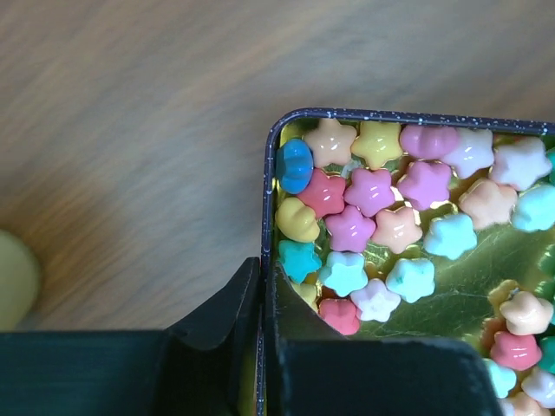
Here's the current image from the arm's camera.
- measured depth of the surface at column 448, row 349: 3.2 centimetres.
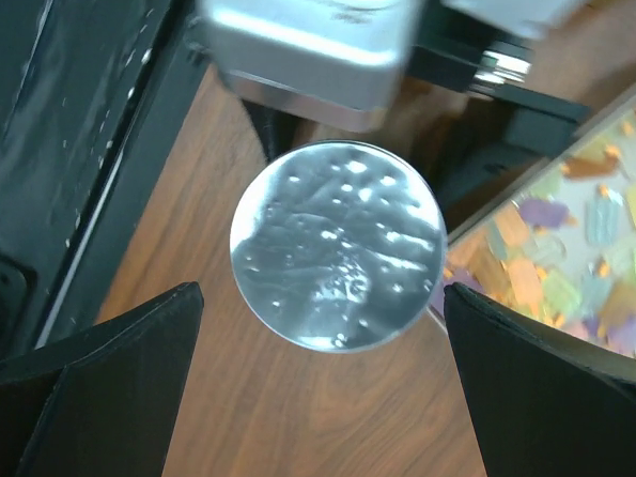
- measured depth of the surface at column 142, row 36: 24.5 centimetres.
